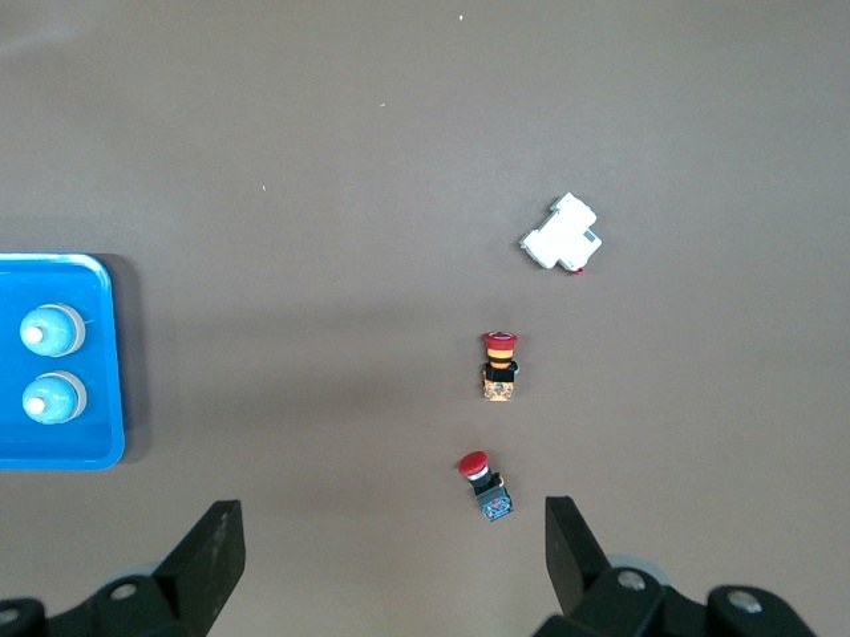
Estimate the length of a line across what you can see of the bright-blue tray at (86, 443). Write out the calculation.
Physical span ≈ 26.3 cm
Edge pixels: (62, 255), (62, 469)
Span in pixels = 469 − 255 = 214 px
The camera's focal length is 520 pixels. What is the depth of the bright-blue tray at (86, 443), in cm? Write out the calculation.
Depth = focal length × physical span ÷ span in pixels = 520 × 26.3 ÷ 214 = 63.9 cm
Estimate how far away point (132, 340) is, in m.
0.631
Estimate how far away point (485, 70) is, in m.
0.576
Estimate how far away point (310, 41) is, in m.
0.576
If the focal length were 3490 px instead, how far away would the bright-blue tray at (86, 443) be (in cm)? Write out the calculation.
Depth = focal length × physical span ÷ span in pixels = 3490 × 26.3 ÷ 214 = 428.9 cm
